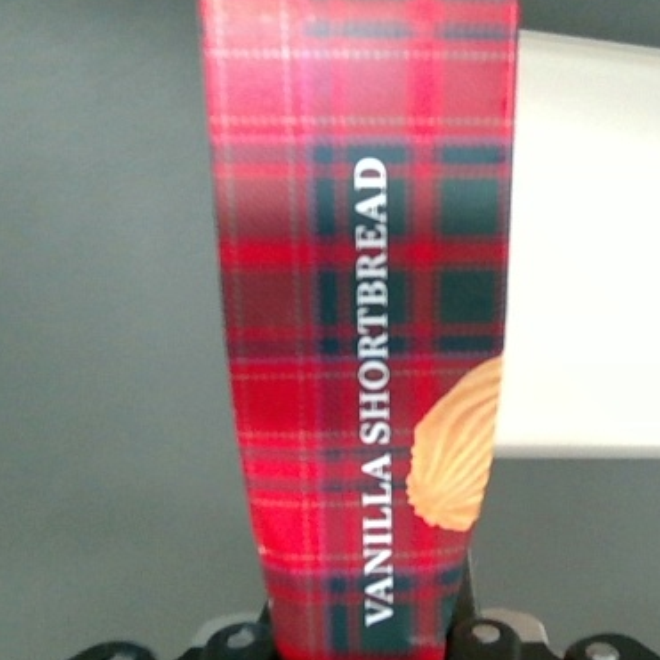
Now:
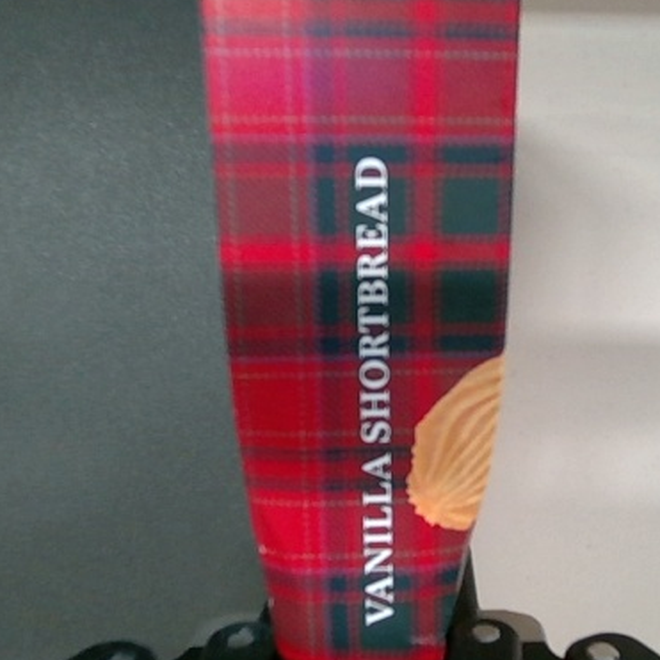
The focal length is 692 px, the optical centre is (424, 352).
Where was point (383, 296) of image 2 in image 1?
moved
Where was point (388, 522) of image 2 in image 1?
moved
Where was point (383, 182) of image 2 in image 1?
moved
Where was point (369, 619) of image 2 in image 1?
moved
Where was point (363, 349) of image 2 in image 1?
moved
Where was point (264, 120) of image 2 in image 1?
moved
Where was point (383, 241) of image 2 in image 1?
moved
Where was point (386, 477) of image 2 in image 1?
moved
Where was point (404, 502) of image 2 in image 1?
moved
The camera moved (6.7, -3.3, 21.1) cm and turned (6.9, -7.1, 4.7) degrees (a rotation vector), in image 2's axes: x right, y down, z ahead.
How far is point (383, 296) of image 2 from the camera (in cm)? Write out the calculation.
Match in image 1: it moved, so can't triangulate
Estimated depth ~ 8.2 cm
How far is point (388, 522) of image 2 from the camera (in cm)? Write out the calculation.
Match in image 1: it moved, so can't triangulate
Estimated depth ~ 9.2 cm
